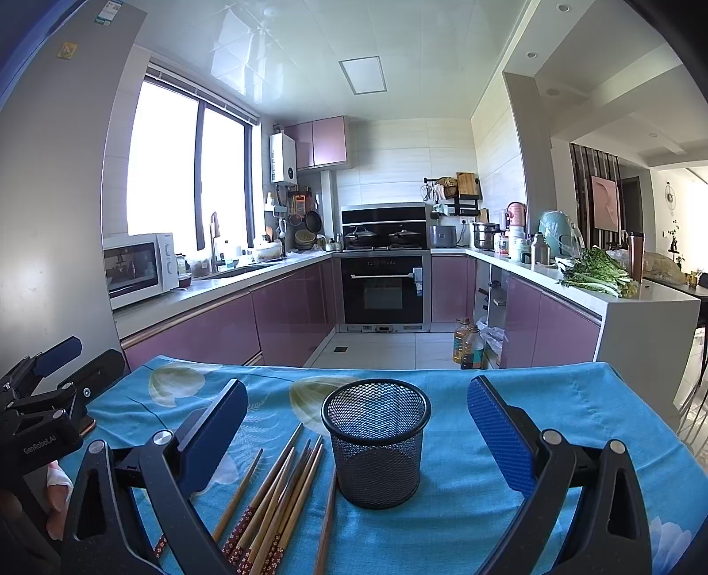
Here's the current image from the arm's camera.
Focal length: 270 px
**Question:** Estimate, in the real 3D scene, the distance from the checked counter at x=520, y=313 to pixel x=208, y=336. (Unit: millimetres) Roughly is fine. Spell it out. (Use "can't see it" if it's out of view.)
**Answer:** can't see it

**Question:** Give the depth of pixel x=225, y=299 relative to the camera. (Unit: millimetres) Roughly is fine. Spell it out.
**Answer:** Nine hundred ninety-two millimetres

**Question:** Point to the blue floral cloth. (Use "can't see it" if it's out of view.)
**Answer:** x=465, y=508

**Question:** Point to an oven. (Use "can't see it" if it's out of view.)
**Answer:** x=382, y=288

